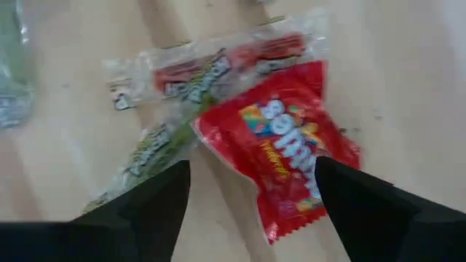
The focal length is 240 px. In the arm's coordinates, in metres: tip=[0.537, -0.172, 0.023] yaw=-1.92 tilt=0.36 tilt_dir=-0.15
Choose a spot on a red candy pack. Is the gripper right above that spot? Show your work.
Red candy pack: pixel (280, 146)
Going straight down, the gripper lands at: (254, 172)
Gap right in the picture ≈ 0.012 m
Gap up in the picture ≈ 0.012 m
Picture right, in the arm's axes = (cos(yaw), sin(yaw)) = (cos(-1.92), sin(-1.92)) = (-0.342, -0.940)
Picture up, in the arm's axes = (-sin(yaw), cos(yaw)) = (0.940, -0.342)
Move = gap right · picture right + gap up · picture up = 0.012 · (-0.342, -0.940) + 0.012 · (0.940, -0.342) = (0.007, -0.015) m
New position = tip + move = (0.537, -0.172) + (0.007, -0.015) = (0.544, -0.187) m
Length of the move = √(0.007² + (-0.015)²) = 0.017 m
Lined up (within 0.02 m)? 0.017 < 0.02, so yes
